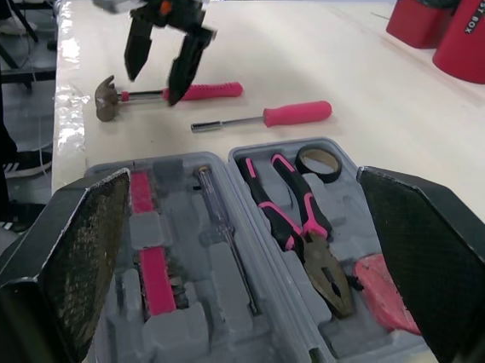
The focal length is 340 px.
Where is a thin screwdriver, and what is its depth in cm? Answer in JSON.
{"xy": [309, 112], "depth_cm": 37.6}
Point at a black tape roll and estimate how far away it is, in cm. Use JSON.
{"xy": [319, 154], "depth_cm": 32.4}
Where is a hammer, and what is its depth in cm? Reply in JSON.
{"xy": [106, 98], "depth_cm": 37.3}
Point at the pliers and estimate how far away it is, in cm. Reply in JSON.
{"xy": [306, 239], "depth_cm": 25.3}
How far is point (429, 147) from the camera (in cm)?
37.9
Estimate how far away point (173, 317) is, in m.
0.201
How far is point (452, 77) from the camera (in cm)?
53.3
